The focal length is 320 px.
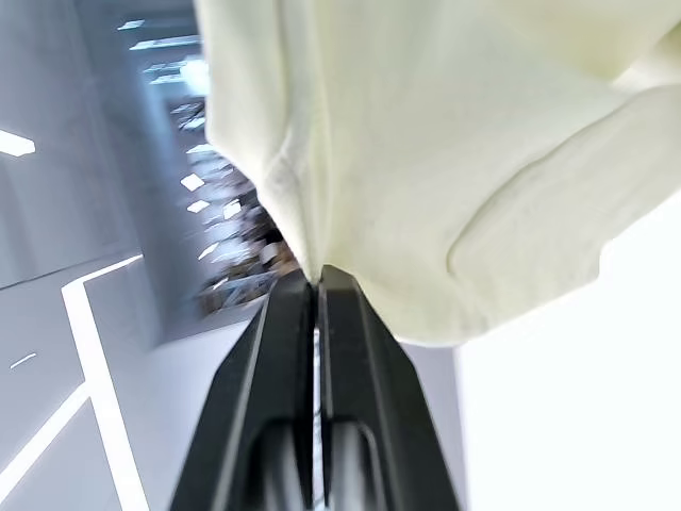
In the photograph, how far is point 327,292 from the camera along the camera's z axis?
0.07m

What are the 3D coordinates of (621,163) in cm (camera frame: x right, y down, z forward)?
(14.1, -5.3, 16.0)

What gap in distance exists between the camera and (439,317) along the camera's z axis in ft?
0.44

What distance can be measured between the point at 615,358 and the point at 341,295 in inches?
12.09

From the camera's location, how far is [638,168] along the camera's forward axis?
0.16 meters

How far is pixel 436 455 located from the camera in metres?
0.05

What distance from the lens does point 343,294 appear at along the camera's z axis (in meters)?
0.07

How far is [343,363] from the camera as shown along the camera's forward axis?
59mm

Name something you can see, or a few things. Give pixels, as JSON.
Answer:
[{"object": "cloth", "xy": [427, 137]}]

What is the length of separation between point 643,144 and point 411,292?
14.4cm

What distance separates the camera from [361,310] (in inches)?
2.77

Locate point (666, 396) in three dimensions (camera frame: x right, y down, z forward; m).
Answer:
(0.241, 0.093, 0.234)

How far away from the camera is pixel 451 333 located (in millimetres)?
134
